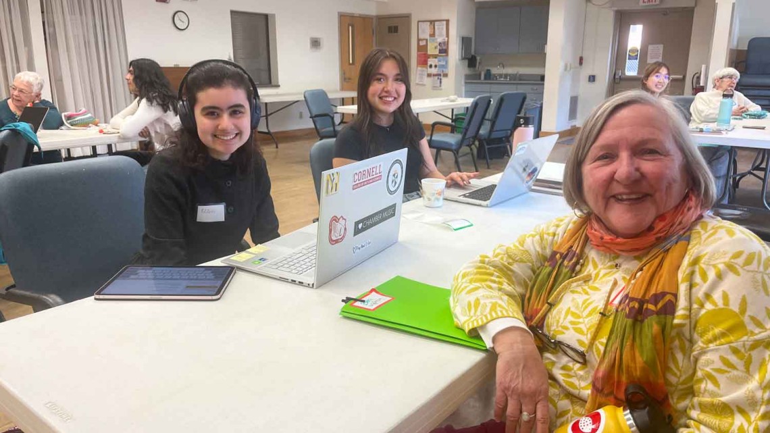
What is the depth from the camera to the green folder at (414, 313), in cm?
107.6
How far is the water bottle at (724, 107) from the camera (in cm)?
394.5
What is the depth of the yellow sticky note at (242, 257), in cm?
139.5
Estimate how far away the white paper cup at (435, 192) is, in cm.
191.5
